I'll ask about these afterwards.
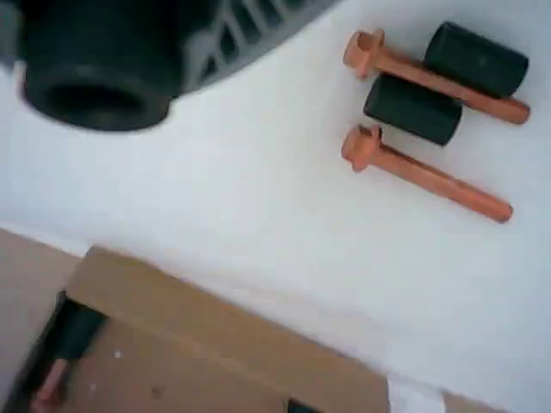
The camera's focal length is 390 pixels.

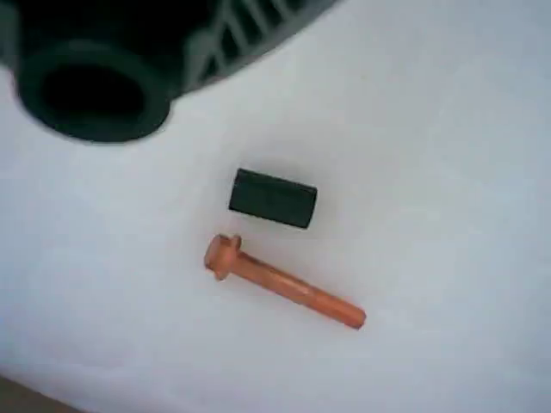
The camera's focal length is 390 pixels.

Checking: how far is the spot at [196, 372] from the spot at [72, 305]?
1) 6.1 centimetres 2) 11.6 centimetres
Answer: 2)
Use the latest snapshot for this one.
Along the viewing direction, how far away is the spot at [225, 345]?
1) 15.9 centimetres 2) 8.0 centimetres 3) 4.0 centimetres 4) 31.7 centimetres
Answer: 4)
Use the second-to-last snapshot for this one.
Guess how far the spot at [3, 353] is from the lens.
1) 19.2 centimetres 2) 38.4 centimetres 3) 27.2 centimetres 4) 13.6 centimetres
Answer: 3)
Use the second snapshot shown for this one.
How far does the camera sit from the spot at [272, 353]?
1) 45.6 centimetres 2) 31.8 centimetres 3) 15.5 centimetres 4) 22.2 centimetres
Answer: 2)
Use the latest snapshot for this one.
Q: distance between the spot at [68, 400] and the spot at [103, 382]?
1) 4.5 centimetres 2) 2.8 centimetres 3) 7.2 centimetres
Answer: 2)
